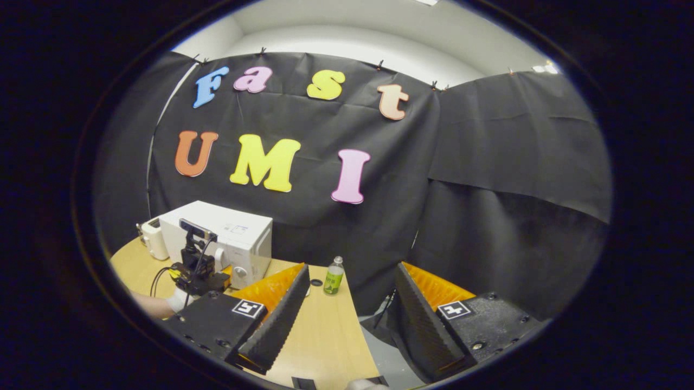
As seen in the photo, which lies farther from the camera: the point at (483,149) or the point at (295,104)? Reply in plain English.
Of the point at (483,149) and the point at (295,104), the one with the larger depth is the point at (295,104).
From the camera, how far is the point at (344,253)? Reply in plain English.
The point at (344,253) lies at roughly 0.968 m from the camera.
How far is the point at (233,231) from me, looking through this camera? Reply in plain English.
From where the picture was taken, the point at (233,231) is about 0.508 m away.
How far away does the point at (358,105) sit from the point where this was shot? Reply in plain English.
The depth of the point at (358,105) is 0.830 m.
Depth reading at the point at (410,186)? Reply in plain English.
The point at (410,186) has a depth from the camera of 0.950 m.
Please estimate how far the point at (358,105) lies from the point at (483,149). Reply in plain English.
The estimated distance from the point at (483,149) to the point at (358,105) is 0.699 m.
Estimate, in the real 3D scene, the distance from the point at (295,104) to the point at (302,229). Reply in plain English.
The vector from the point at (295,104) to the point at (302,229) has a length of 0.772 m.
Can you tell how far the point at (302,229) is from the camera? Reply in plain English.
The picture puts the point at (302,229) at a depth of 0.902 m.
